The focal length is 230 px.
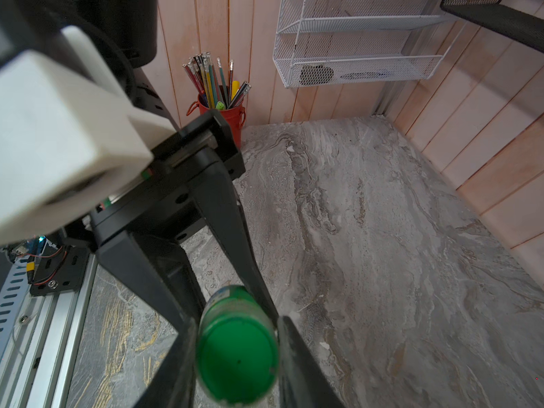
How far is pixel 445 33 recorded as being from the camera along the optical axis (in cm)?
55.0

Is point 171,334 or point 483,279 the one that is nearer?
point 171,334

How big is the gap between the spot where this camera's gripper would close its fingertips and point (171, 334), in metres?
0.272

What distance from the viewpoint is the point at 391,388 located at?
1.029ft

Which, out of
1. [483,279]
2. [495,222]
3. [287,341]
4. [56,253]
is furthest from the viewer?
[495,222]

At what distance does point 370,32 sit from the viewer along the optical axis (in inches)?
22.29

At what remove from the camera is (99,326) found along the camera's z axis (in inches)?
11.50

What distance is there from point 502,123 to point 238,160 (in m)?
0.582

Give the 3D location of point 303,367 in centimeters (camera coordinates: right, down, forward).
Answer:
(0.8, 4.4, 6.9)

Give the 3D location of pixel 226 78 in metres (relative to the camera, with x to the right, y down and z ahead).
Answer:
(-0.118, -0.295, 0.560)

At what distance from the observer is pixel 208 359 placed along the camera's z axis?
79mm

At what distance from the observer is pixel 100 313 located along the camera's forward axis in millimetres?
302

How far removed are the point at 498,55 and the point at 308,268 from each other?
0.511 metres

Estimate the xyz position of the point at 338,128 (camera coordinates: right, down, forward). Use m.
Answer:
(0.171, -0.191, 0.641)

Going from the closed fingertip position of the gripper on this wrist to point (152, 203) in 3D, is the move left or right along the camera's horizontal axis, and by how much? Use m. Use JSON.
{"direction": "left", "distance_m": 0.045}

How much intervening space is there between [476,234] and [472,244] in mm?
30

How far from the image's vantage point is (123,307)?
1.020ft

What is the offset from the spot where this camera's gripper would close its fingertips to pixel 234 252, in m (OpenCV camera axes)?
(-0.006, -0.027, 0.016)

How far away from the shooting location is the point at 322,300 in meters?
0.364

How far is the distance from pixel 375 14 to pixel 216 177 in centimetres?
63.0

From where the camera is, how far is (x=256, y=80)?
590 mm

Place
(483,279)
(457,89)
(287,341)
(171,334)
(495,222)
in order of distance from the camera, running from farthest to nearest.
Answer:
(457,89) > (495,222) > (483,279) > (171,334) > (287,341)

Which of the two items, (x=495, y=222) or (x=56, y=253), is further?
(x=495, y=222)

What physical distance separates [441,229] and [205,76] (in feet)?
1.697

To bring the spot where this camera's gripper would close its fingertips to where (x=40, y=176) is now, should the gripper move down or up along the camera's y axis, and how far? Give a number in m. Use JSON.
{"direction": "up", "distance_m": 0.054}

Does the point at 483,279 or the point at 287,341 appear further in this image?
the point at 483,279

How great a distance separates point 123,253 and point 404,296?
411 mm
